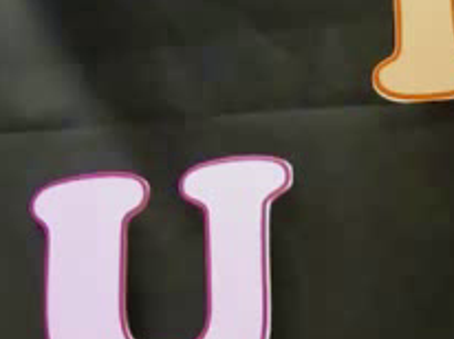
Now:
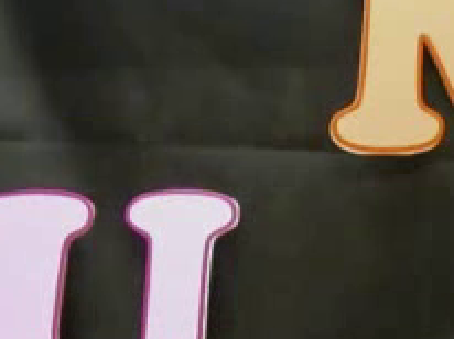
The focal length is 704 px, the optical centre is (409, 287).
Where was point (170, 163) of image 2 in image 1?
[218, 133]
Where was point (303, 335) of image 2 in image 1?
[369, 288]
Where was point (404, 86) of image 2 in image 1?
[442, 33]
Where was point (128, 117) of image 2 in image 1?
[171, 94]
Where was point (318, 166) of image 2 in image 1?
[366, 120]
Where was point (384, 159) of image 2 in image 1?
[431, 106]
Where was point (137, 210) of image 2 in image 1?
[191, 182]
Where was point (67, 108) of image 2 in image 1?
[108, 92]
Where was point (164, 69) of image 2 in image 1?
[199, 41]
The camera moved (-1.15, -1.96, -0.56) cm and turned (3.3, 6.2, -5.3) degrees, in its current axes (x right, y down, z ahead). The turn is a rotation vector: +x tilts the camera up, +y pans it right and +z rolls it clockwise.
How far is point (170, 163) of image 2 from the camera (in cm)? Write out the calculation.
In image 1: (218, 133)
Lens distortion: too large to triangulate
Depth by eye ~ 72.8 cm
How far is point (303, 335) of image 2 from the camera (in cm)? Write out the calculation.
In image 1: (369, 288)
Lens distortion: too large to triangulate
Depth by eye ~ 74.7 cm
